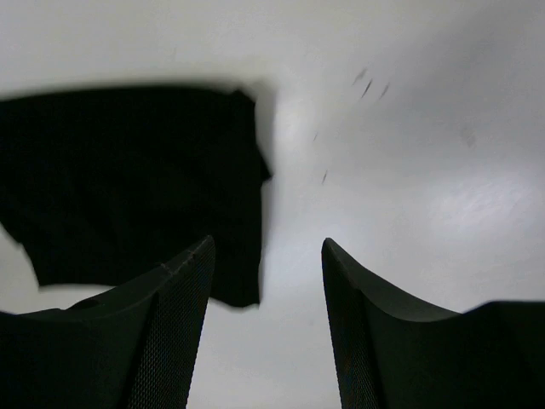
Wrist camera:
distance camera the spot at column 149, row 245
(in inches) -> Approximately 13.7 in
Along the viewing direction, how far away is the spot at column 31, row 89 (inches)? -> Approximately 12.4 in
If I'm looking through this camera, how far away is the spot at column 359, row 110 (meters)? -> Approximately 0.271 m
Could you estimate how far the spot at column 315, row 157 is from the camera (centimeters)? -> Approximately 29.1 cm
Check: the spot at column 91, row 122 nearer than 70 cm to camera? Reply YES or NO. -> YES
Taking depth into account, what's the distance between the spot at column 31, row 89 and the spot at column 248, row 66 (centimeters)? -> Approximately 21.4 cm
